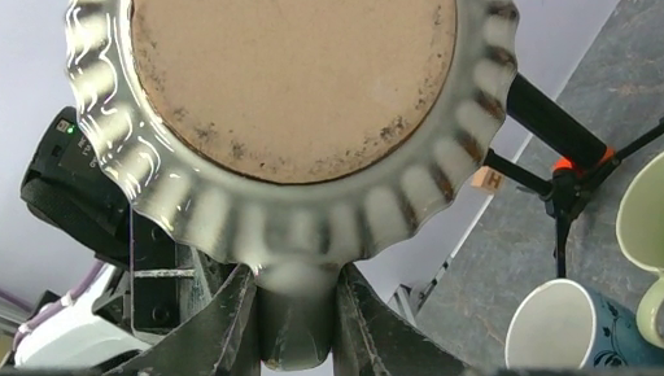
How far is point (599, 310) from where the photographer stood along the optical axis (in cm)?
34.8

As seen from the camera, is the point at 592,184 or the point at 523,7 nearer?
the point at 592,184

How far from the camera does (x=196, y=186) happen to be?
0.349 feet

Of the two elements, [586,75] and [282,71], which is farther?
[586,75]

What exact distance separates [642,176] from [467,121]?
0.328m

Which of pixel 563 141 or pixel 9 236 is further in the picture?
pixel 9 236

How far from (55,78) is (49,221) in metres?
0.459

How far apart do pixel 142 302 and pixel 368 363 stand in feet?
0.467

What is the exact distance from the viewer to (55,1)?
0.653 m

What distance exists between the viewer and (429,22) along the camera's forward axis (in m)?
0.109

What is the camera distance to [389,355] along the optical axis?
8.3 cm

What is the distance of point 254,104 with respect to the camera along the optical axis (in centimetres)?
10.5

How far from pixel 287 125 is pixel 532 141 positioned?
0.645m

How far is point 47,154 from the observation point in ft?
0.904

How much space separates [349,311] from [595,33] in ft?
2.291

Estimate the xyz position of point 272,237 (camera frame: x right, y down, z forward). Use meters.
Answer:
(-0.012, 0.010, 0.110)

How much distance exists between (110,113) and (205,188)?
2.4 cm

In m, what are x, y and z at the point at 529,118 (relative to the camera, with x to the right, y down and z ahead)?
(0.187, -0.065, 0.543)

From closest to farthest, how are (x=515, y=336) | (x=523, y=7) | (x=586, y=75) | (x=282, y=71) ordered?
(x=282, y=71), (x=515, y=336), (x=586, y=75), (x=523, y=7)

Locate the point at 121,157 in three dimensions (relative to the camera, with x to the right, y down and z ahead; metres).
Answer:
(-0.042, -0.006, 0.109)

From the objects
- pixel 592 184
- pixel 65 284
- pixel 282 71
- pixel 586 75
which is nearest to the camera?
pixel 282 71

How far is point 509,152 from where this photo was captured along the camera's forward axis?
742mm

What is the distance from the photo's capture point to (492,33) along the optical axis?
0.112 metres
